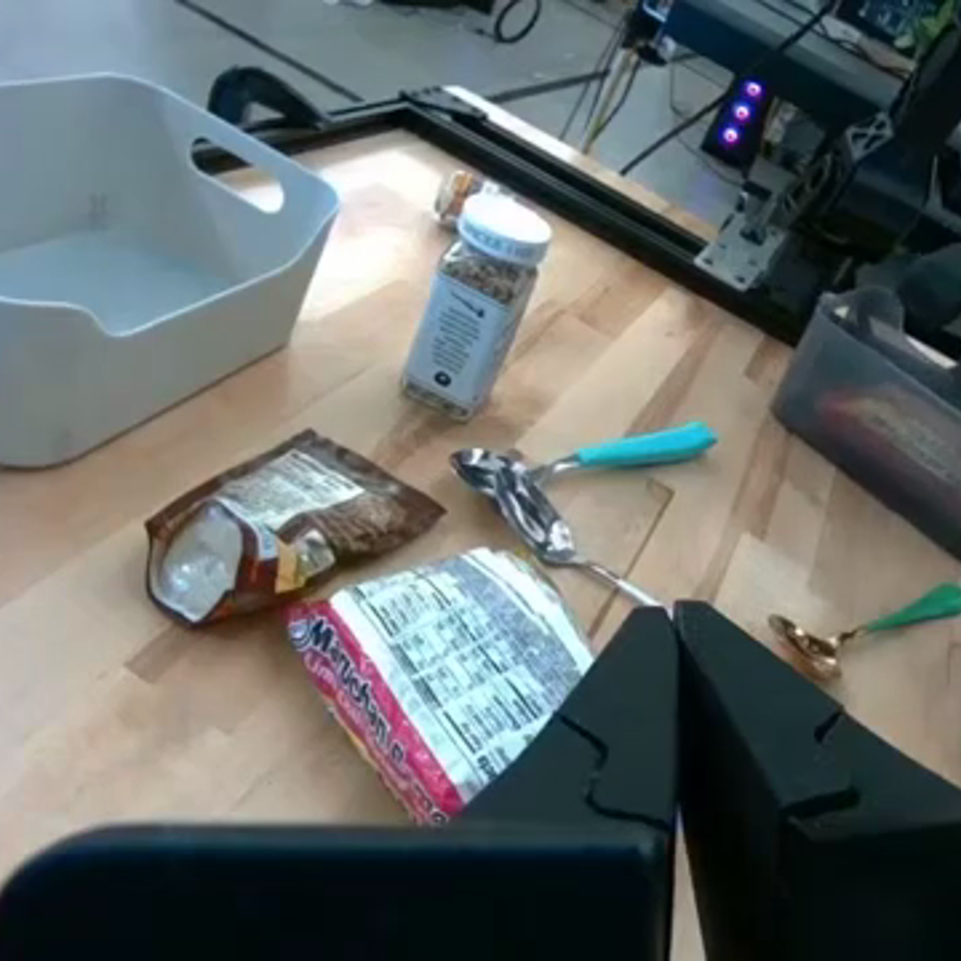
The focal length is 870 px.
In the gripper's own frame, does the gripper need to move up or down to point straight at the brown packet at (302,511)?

down

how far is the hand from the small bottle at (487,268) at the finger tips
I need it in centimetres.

32.9

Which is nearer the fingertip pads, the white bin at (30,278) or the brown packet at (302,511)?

brown packet

